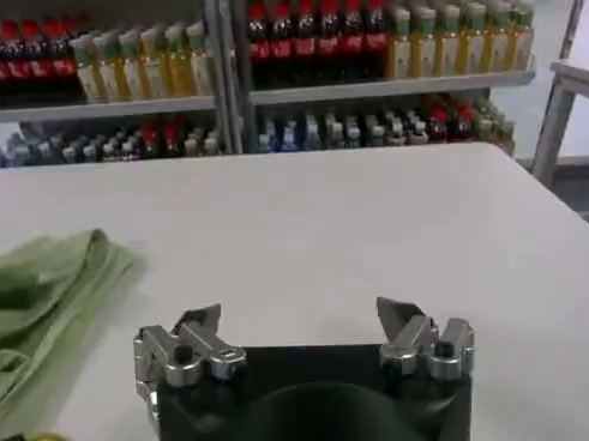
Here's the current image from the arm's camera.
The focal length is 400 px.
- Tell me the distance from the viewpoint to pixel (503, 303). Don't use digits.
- thirty-one centimetres
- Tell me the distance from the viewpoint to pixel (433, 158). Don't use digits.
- fifty-seven centimetres
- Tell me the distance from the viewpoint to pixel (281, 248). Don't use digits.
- forty centimetres
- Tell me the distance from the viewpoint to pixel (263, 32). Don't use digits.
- one hundred twenty-one centimetres
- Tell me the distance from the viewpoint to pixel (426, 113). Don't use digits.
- one hundred thirty-nine centimetres
